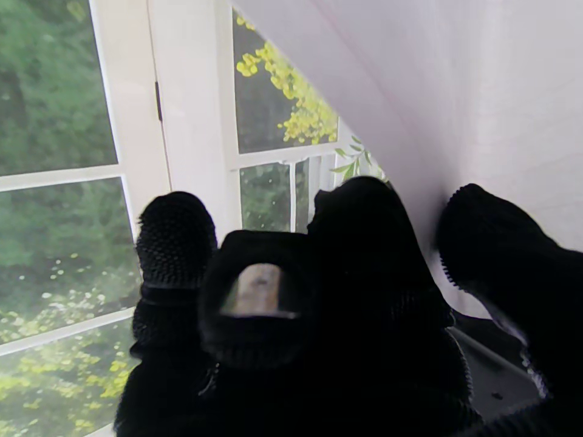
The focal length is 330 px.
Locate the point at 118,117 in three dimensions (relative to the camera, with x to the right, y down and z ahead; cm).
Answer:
(-17.4, -10.2, 34.3)

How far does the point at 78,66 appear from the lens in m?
0.306

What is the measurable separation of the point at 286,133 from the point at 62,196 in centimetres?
27.1

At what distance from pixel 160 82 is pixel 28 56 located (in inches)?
4.25

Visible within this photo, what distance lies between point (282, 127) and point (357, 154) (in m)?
0.164

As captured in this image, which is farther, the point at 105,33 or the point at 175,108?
the point at 175,108

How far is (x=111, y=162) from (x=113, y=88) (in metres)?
0.073

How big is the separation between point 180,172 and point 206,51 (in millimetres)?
138

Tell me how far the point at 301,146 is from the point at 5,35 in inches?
12.90

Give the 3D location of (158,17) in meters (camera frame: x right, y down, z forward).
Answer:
(-0.131, -0.198, 0.332)

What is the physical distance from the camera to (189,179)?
41.3 cm

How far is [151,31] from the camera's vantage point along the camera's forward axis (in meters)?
0.334

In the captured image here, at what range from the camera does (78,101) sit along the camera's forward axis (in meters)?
0.316

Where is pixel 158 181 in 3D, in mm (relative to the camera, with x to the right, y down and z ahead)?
(-153, -43, 392)

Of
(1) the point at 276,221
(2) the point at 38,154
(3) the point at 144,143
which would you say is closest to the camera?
(2) the point at 38,154

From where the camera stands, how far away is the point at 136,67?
33.9 cm

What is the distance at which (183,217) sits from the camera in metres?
0.090

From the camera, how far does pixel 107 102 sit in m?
0.331

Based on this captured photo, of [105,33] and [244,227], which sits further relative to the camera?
[244,227]

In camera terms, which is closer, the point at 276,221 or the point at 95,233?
the point at 95,233

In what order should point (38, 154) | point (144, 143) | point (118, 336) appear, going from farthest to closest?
point (118, 336)
point (144, 143)
point (38, 154)

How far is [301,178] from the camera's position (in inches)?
20.05

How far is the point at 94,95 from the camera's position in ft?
1.055
